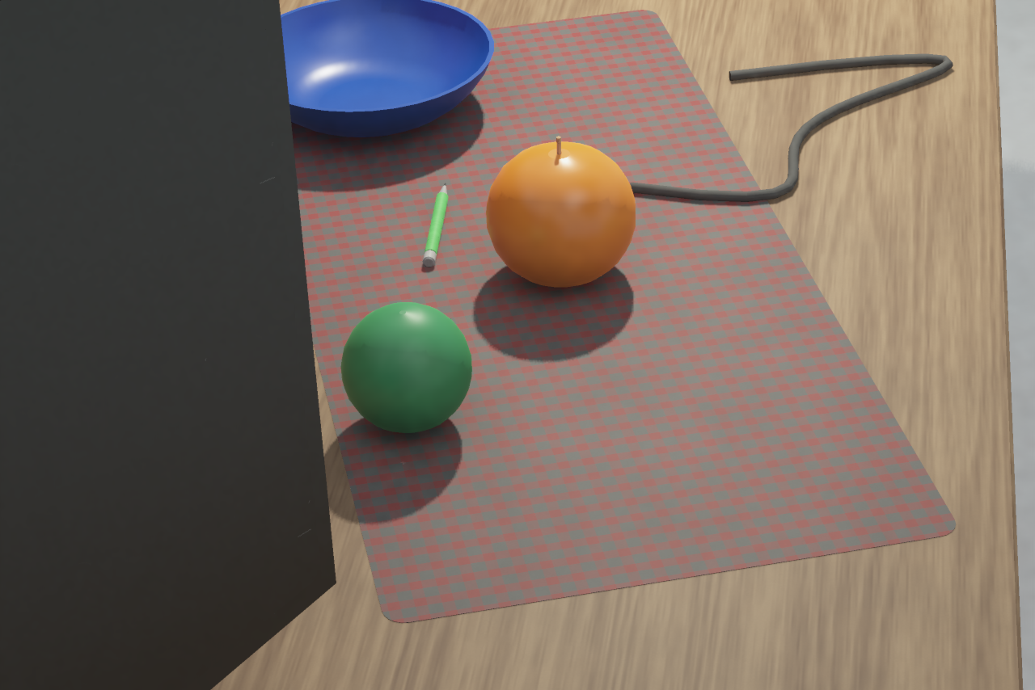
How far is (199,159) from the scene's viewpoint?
0.870 metres

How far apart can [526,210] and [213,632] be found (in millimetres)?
440

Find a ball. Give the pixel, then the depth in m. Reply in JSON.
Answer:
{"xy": [406, 368], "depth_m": 1.234}

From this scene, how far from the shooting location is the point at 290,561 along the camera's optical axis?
3.259 feet

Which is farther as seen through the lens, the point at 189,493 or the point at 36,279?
the point at 189,493

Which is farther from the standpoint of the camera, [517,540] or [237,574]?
[517,540]

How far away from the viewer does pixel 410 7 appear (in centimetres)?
161.3

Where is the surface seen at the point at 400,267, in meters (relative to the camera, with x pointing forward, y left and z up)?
(1.413, 0.066, 0.044)

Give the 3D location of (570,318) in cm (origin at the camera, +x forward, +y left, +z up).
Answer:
(136.2, -2.9, 1.4)

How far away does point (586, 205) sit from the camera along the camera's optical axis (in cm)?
134.1

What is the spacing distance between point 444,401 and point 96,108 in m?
0.453

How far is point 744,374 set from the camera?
1311mm

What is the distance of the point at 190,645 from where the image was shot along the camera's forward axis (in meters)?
0.953

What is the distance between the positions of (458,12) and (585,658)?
0.591 meters

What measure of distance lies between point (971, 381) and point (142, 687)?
534 mm

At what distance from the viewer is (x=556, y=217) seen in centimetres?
134.0

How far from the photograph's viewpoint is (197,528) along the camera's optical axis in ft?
3.066

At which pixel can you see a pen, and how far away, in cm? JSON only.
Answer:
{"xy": [436, 228], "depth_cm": 143.4}

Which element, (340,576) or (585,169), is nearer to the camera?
(340,576)
